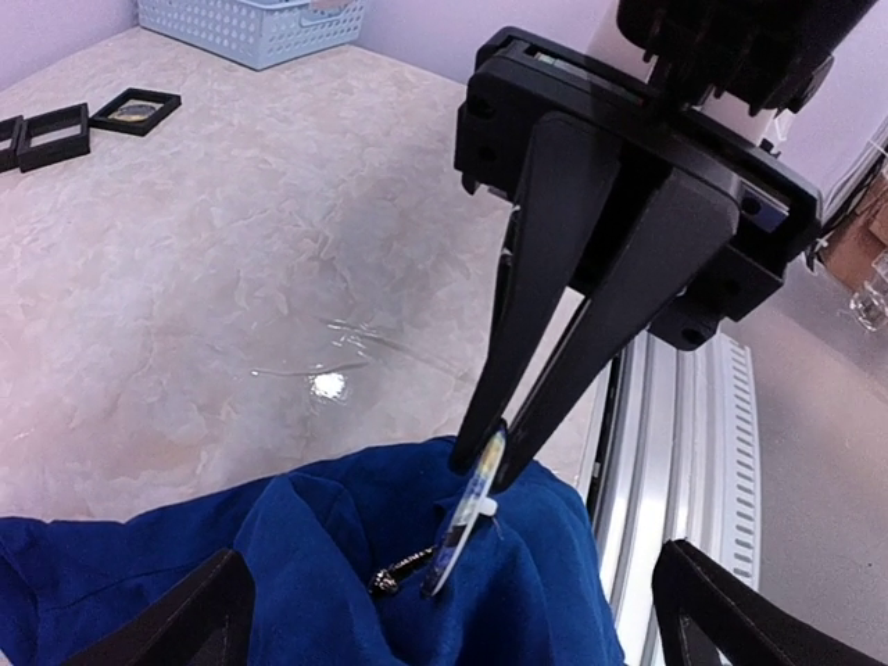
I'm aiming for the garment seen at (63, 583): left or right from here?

Left

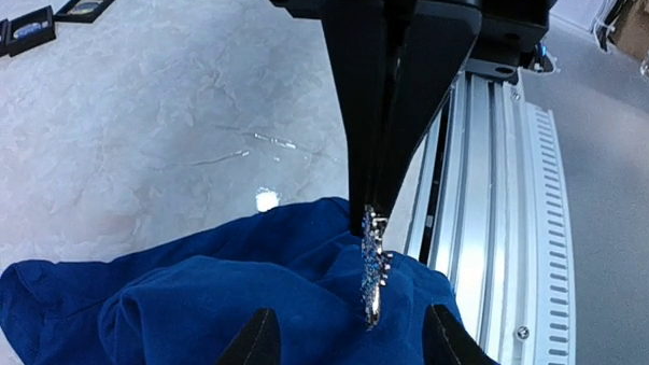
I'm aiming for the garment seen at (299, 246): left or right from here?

Left

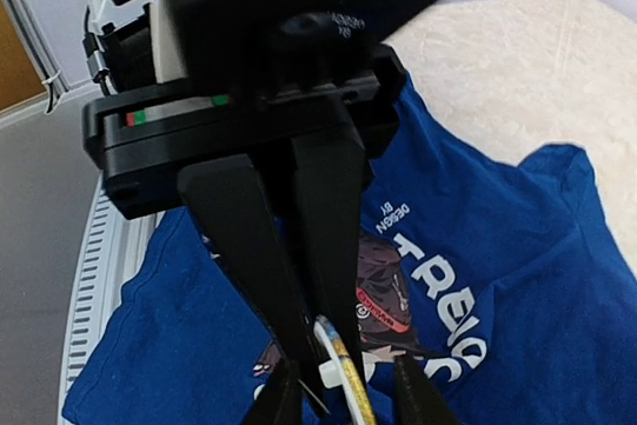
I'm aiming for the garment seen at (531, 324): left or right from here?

Right

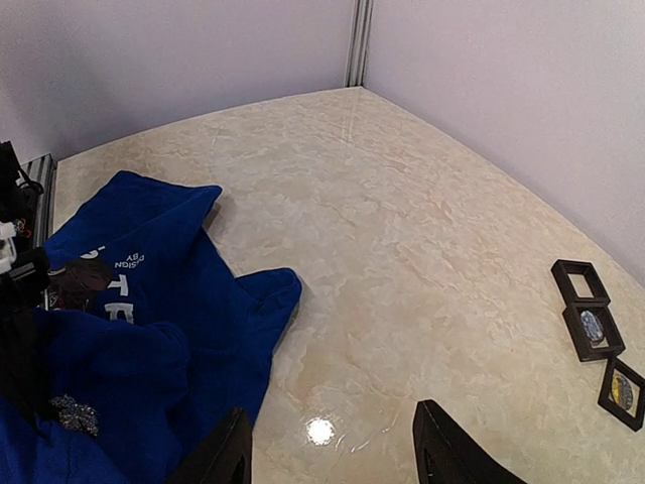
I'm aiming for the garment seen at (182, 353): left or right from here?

Left

